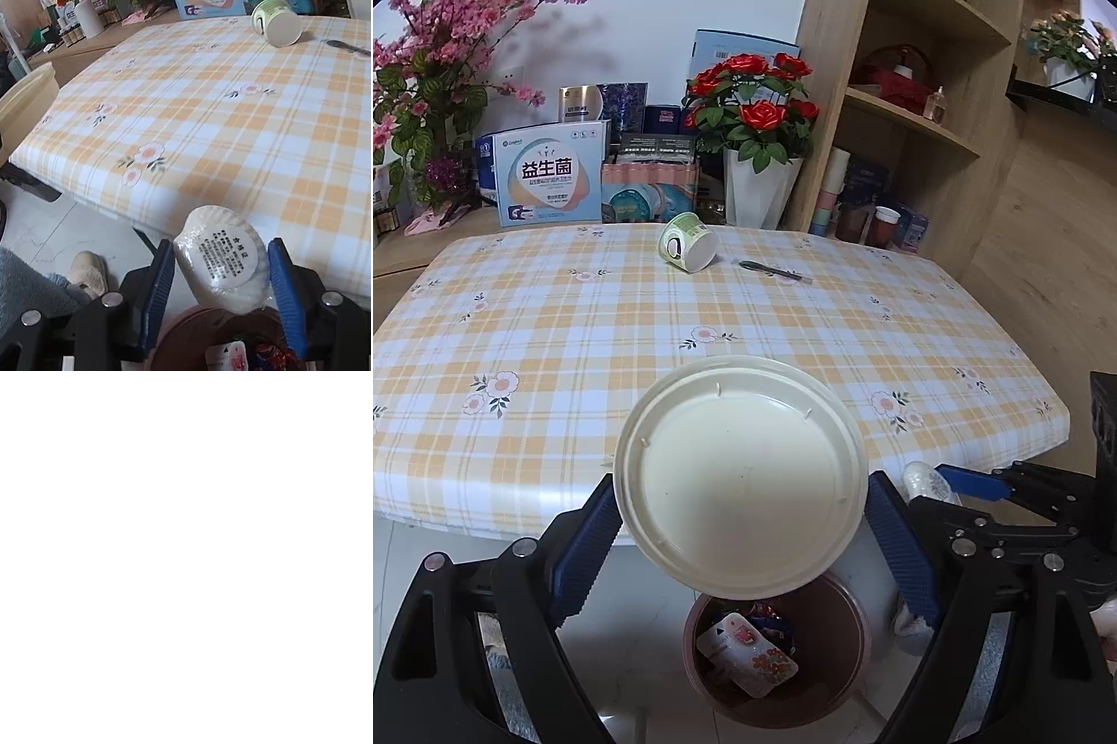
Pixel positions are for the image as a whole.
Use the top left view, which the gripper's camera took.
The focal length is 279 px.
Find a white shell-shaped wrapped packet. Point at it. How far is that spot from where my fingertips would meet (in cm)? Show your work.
Where the fingertips would meet: pixel (224, 255), depth ≈ 12.9 cm
White shell-shaped wrapped packet: pixel (226, 264), depth ≈ 11.3 cm
Forward = object depth − fingertip depth = 11.3 − 12.9 = -1.6 cm
Right of the fingertips ≈ 0.1 cm
Down from the fingertips ≈ -0.1 cm
Straight-line distance = √(forward² + right² + down²) = √((-1.6)² + 0.1² + (-0.1)²) = 1.6 cm
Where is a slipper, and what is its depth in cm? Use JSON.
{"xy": [91, 273], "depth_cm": 70.2}
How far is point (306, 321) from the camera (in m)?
0.069
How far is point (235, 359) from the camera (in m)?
0.460
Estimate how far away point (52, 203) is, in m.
1.065
